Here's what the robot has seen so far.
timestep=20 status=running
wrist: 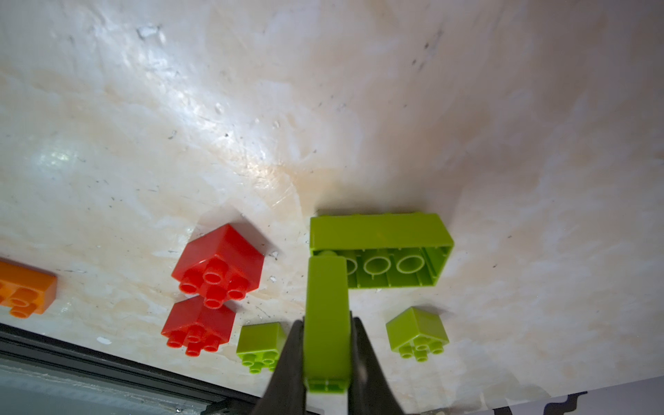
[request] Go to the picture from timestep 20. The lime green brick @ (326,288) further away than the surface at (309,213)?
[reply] Nope.
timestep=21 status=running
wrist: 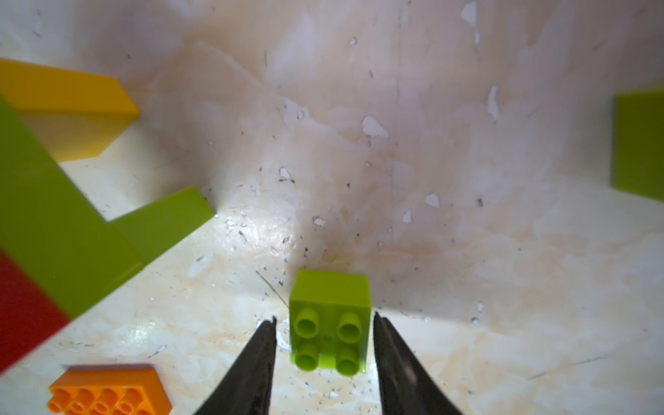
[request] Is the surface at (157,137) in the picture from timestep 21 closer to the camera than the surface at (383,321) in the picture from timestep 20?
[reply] Yep.
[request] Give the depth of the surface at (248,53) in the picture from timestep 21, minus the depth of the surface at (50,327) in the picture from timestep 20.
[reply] -9.7 centimeters.
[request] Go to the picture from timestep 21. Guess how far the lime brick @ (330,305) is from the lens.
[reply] 8.6 centimeters.
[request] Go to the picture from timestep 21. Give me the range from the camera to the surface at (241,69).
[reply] 8.6 centimeters.
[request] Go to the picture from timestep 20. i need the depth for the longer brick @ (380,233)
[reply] 10.4 centimeters.
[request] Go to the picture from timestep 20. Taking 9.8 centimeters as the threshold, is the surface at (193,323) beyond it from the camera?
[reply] Yep.
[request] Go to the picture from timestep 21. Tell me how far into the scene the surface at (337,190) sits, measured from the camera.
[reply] 9.5 centimeters.
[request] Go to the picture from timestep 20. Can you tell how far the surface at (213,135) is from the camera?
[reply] 9.3 centimeters.
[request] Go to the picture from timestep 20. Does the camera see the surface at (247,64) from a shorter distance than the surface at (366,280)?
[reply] Yep.
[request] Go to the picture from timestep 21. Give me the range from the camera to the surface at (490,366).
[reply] 11.2 centimeters.
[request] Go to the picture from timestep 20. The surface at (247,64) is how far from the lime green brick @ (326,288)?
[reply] 7.8 centimeters.
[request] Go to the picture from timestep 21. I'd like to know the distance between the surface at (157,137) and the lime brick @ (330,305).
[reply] 9.4 centimeters.
